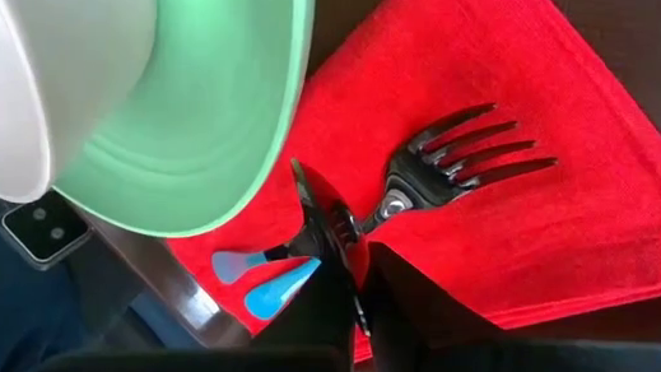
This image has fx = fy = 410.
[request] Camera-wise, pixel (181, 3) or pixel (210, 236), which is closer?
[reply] pixel (181, 3)
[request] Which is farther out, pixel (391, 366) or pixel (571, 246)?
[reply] pixel (571, 246)
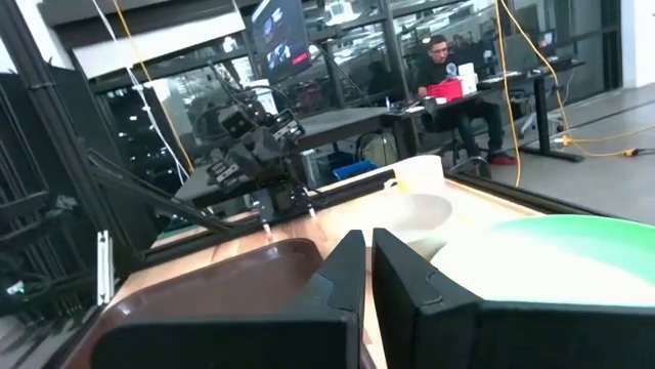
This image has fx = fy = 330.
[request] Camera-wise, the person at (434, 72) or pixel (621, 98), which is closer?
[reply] the person at (434, 72)
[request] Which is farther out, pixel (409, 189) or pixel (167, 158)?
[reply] pixel (167, 158)
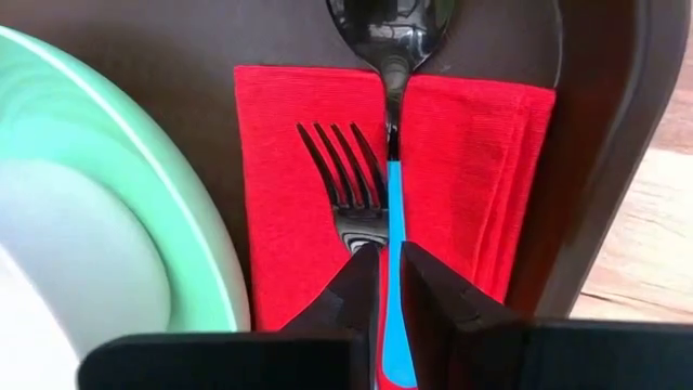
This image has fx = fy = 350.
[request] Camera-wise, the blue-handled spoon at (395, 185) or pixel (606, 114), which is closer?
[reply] pixel (606, 114)
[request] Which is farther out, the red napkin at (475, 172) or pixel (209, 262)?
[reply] pixel (209, 262)
